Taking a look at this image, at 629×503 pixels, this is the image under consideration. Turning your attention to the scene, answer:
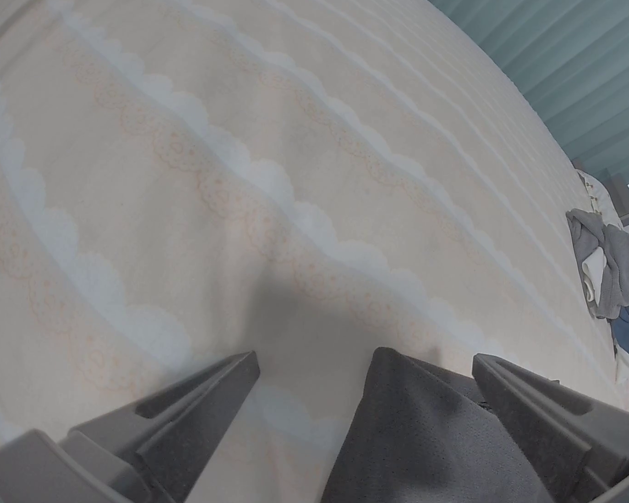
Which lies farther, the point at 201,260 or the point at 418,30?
the point at 418,30

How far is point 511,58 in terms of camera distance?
70.2cm

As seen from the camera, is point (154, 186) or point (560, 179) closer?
point (154, 186)

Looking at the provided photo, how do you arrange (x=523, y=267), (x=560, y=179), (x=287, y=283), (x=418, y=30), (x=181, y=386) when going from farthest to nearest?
(x=560, y=179)
(x=418, y=30)
(x=523, y=267)
(x=287, y=283)
(x=181, y=386)

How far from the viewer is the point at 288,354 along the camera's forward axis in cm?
8.6

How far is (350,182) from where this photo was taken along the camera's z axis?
11.9 cm

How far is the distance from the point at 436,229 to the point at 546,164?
517 millimetres

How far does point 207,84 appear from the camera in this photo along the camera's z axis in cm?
10.7

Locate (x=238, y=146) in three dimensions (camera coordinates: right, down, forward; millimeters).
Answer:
(-36, -48, 104)

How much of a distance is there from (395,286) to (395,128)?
0.114m

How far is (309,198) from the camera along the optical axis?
0.355 feet

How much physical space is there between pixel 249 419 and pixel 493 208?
0.748 ft

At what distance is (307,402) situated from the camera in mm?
82

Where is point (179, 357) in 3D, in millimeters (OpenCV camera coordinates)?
(-47, 36, 74)

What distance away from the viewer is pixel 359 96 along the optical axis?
0.147m

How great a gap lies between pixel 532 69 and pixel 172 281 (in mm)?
1568

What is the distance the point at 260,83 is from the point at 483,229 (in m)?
0.185

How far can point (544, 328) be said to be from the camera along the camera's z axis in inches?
6.01

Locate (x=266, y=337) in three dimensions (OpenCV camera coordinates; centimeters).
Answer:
(-1.8, 3.1, 8.5)

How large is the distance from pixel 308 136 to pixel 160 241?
0.086 m

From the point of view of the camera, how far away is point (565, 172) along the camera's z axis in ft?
1.549

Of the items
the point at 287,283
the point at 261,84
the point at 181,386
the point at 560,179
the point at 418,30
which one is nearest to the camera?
the point at 181,386

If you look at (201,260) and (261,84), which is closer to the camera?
(201,260)
